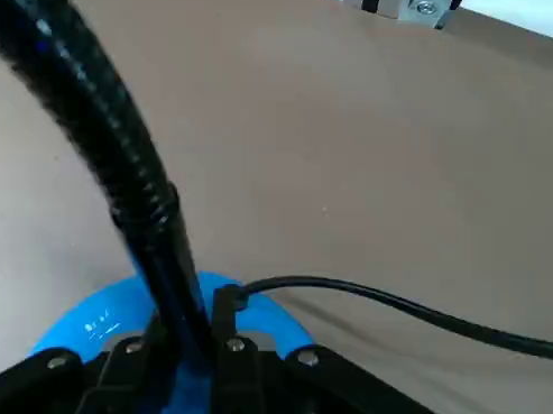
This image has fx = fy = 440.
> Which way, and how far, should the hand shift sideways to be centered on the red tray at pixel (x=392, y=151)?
red tray not found
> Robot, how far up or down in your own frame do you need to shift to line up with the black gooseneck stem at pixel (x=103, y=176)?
up by 62 millimeters
